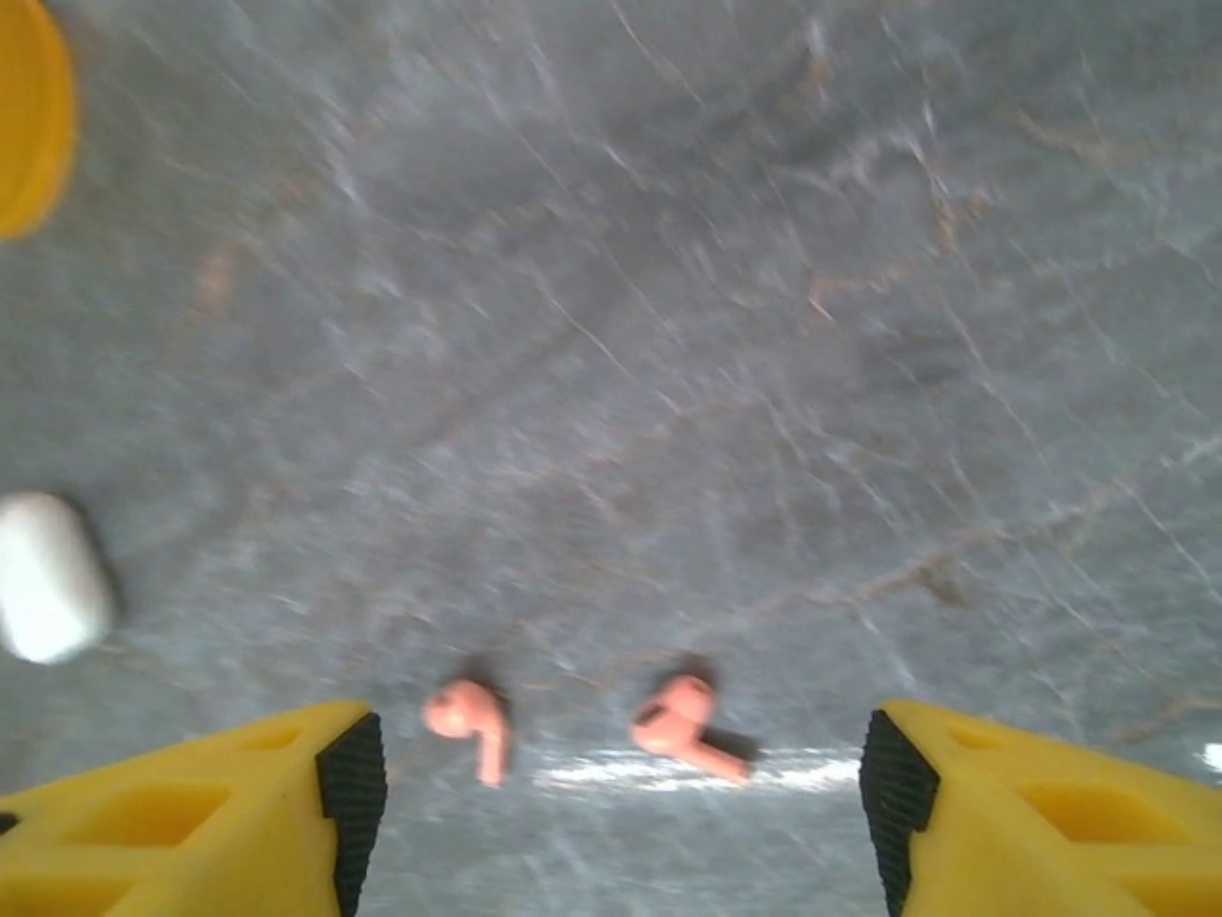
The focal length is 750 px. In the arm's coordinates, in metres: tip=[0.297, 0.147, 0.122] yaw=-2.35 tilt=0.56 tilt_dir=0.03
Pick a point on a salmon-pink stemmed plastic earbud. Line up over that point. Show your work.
Salmon-pink stemmed plastic earbud: pixel (464, 707)
Where the gripper would land: (789, 565)
Offset right in the picture ~ -0.089 m
Offset up in the picture ~ -0.047 m
Picture right, in the arm's axes = (cos(yaw), sin(yaw)) = (cos(-2.35), sin(-2.35)) = (-0.703, -0.711)
Picture up, in the arm's axes = (-sin(yaw), cos(yaw)) = (0.711, -0.703)
Move = offset right * picture right + offset up * picture up = -0.089 * (-0.703, -0.711) + (-0.047) * (0.711, -0.703) = (0.029, 0.096) m
Target = tip + move = (0.297, 0.147) + (0.029, 0.096) = (0.326, 0.243) m
Distance to move = sqrt(0.029**2 + 0.096**2) = 0.100 m
Lined up to begin with (within 0.02 m)? 0.100 >= 0.02, so no
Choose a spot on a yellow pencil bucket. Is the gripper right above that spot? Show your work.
Yellow pencil bucket: pixel (35, 67)
Where the gripper would land: (789, 565)
Offset right in the picture ~ -0.245 m
Offset up in the picture ~ 0.151 m
Picture right, in the arm's axes = (cos(yaw), sin(yaw)) = (cos(-2.35), sin(-2.35)) = (-0.703, -0.711)
Picture up, in the arm's axes = (-sin(yaw), cos(yaw)) = (0.711, -0.703)
Move = offset right * picture right + offset up * picture up = -0.245 * (-0.703, -0.711) + 0.151 * (0.711, -0.703) = (0.280, 0.068) m
Target = tip + move = (0.297, 0.147) + (0.280, 0.068) = (0.577, 0.215) m
Distance to move = sqrt(0.280**2 + 0.068**2) = 0.288 m
Lined up (within 0.02 m)? 0.288 >= 0.02, so no
